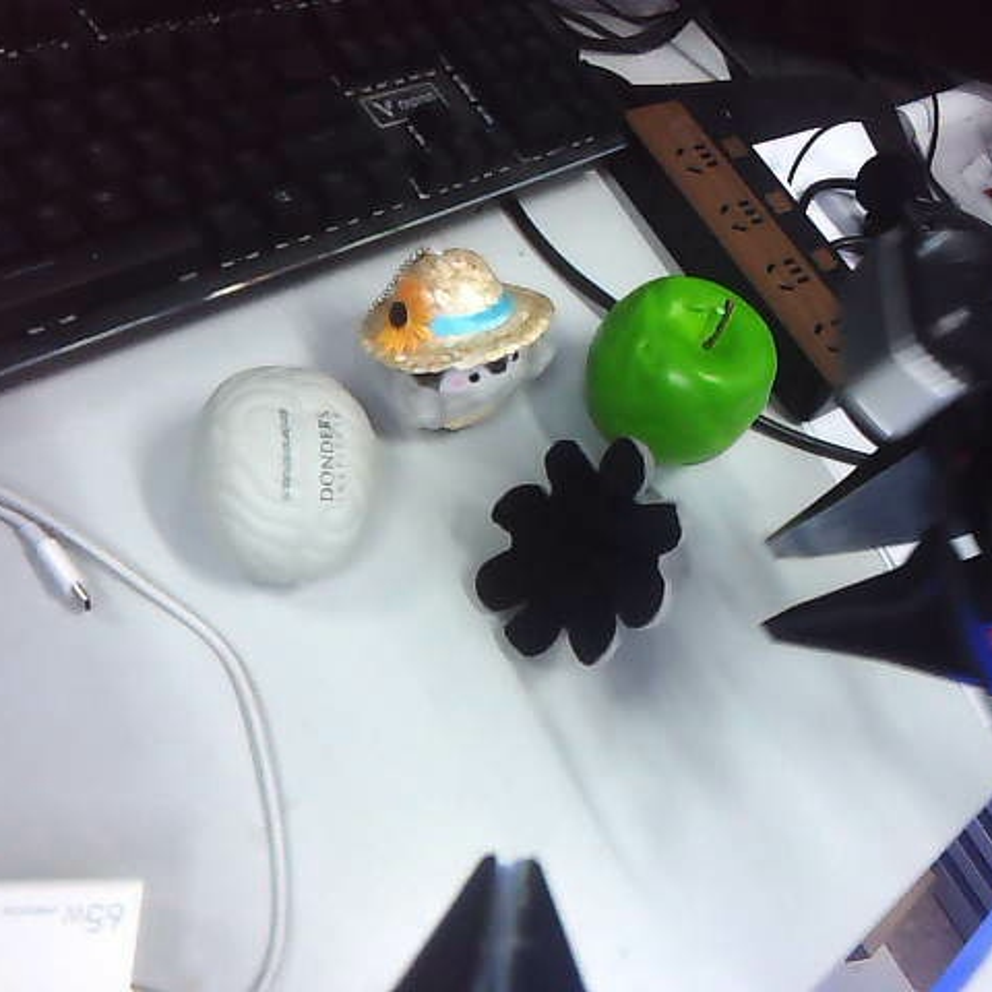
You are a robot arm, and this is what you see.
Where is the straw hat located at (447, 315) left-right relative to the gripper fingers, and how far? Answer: Lining my fingers up with the straw hat located at (447, 315) takes a sideways move of 5.0 cm left.
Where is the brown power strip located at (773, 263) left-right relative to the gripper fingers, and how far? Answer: Lining my fingers up with the brown power strip located at (773, 263) takes a sideways move of 9.6 cm right.
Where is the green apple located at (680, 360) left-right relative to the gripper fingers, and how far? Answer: Lining my fingers up with the green apple located at (680, 360) takes a sideways move of 3.9 cm right.
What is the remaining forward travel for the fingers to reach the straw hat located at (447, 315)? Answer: The along-axis distance from the fingertips to the straw hat located at (447, 315) works out to 26.9 cm.
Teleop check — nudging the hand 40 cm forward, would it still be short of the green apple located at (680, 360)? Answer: nope
